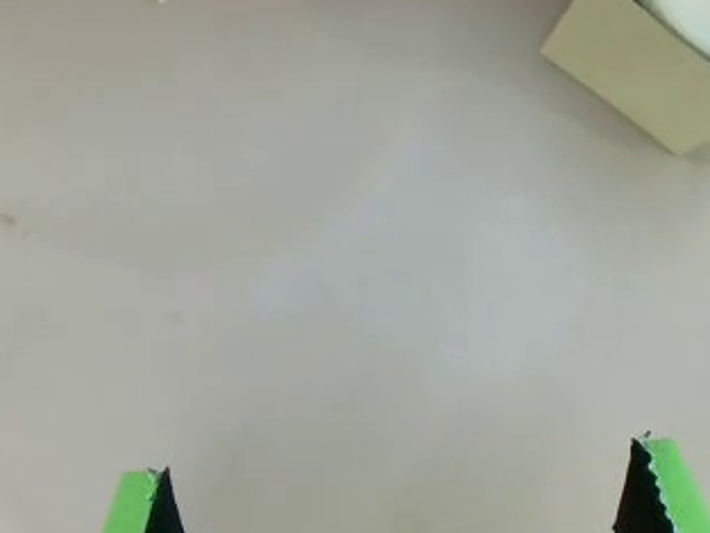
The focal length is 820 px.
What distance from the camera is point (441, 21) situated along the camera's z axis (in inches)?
14.68

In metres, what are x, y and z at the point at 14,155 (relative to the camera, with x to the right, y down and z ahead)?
(-0.163, -0.054, 0.369)

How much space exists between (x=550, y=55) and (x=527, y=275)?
0.336 ft

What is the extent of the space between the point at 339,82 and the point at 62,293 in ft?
0.53

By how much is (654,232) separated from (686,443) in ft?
0.33

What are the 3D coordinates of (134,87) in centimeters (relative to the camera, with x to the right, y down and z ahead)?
(-10.3, -8.4, 37.2)

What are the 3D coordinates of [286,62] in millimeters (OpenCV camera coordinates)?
(-31, -94, 372)

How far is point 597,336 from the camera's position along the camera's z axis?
36.1 centimetres

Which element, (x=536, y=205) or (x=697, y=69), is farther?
(x=536, y=205)

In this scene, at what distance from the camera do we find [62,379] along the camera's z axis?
361 mm

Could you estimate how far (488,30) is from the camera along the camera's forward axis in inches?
14.66

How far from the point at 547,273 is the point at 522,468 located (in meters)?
0.09

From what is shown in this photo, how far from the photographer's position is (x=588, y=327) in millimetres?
361

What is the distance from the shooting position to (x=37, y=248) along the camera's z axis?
0.37m

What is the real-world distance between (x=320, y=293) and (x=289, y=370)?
0.04 meters

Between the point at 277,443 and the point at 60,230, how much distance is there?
0.14 metres

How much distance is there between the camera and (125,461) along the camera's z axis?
358mm

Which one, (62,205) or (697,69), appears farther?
(62,205)

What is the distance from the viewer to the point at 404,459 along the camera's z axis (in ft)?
1.17

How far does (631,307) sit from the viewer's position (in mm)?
362

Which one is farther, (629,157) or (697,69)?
(629,157)
